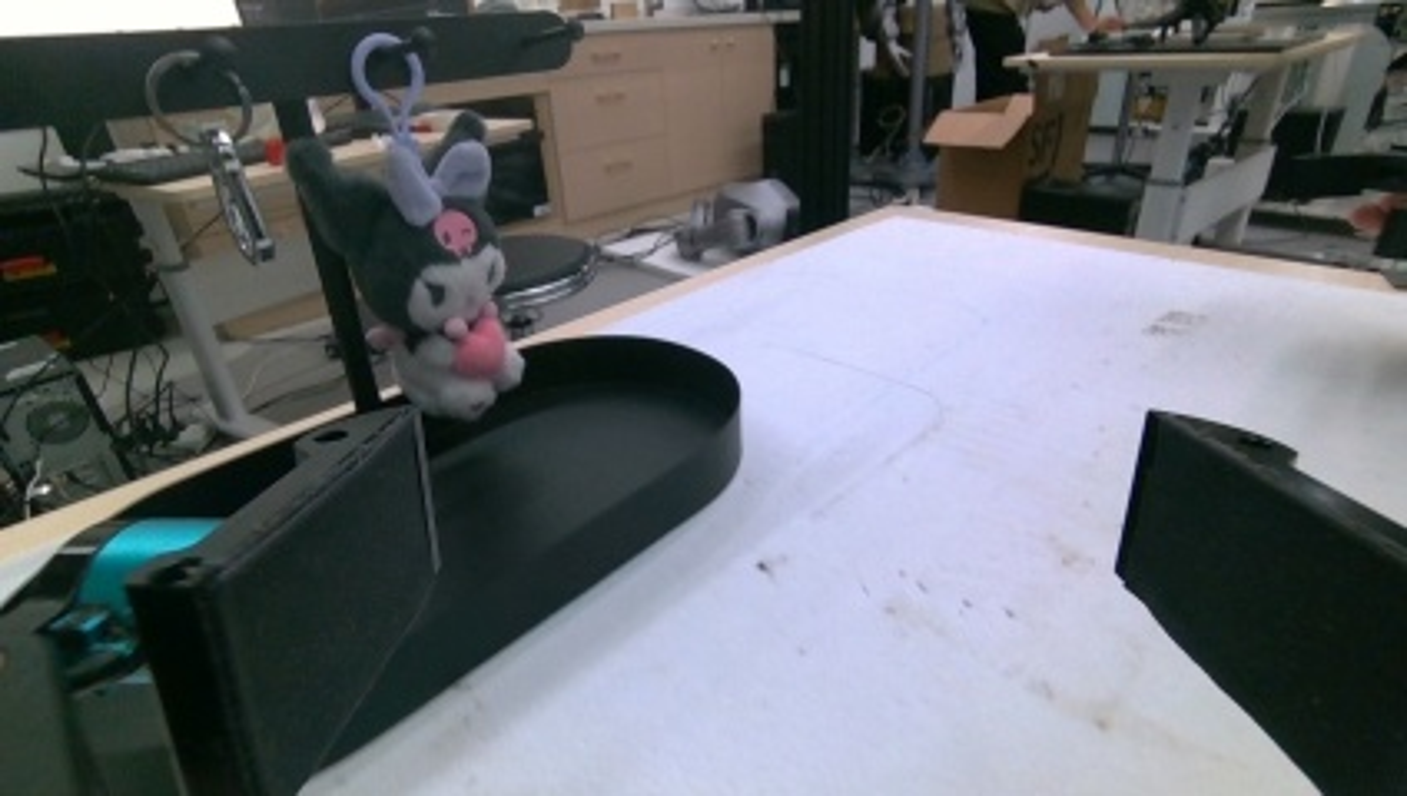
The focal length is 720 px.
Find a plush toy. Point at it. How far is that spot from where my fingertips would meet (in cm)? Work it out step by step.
Where the fingertips would meet: at (770, 437), depth ~ 11.2 cm
Plush toy: at (406, 223), depth ~ 28.0 cm
Forward = object depth - fingertip depth = 28.0 - 11.2 = 16.8 cm
Right of the fingertips ~ -12.6 cm
Down from the fingertips ~ -7.3 cm
Total distance = sqrt(forward**2 + right**2 + down**2) = sqrt(16.8**2 + (-12.6)**2 + (-7.3)**2) = 22.2 cm
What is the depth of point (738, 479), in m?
0.329
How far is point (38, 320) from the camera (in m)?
2.041
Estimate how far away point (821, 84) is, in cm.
152.8
